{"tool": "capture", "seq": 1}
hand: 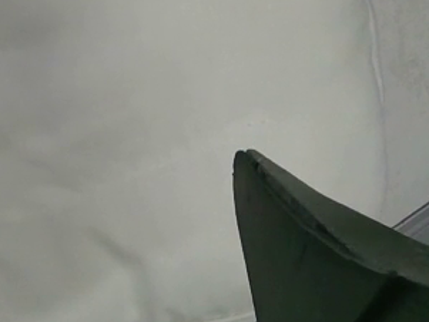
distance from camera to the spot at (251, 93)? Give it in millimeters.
266

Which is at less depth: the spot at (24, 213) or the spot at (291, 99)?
spot at (24, 213)

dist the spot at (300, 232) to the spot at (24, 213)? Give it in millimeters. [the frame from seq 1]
155

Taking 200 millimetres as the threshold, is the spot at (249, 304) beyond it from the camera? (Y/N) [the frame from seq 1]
Y

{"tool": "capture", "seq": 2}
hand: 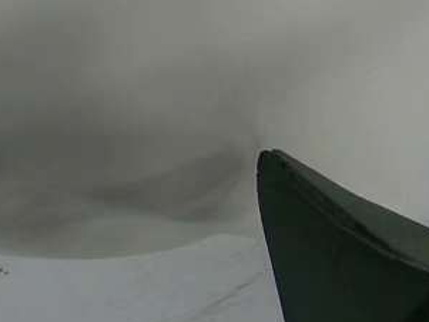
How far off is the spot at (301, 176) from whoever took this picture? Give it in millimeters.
128

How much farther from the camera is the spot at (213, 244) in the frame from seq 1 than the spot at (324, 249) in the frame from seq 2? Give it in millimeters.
173

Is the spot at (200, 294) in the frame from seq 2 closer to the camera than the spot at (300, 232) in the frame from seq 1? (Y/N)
N

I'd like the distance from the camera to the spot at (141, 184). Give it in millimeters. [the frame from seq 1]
249

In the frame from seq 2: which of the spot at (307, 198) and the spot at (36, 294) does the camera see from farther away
spot at (36, 294)

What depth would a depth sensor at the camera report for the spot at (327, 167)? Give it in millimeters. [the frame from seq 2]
234

